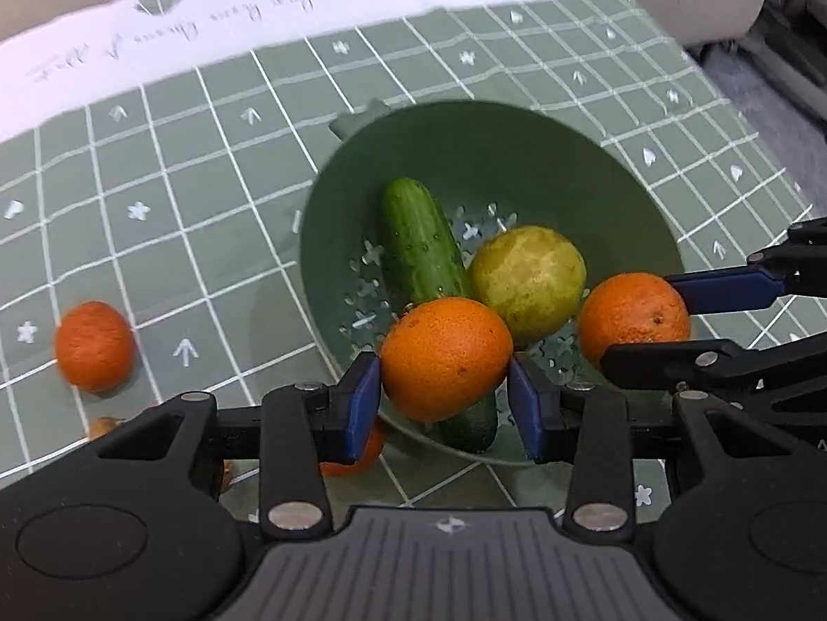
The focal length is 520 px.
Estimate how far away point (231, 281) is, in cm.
28.2
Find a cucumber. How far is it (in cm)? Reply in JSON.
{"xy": [420, 244], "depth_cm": 26.4}
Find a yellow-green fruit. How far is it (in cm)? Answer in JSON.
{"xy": [528, 282], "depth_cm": 26.1}
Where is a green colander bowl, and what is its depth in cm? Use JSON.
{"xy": [496, 125], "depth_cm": 30.0}
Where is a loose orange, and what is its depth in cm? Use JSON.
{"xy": [94, 346], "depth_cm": 20.8}
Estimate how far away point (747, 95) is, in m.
1.308
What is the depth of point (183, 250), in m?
0.283
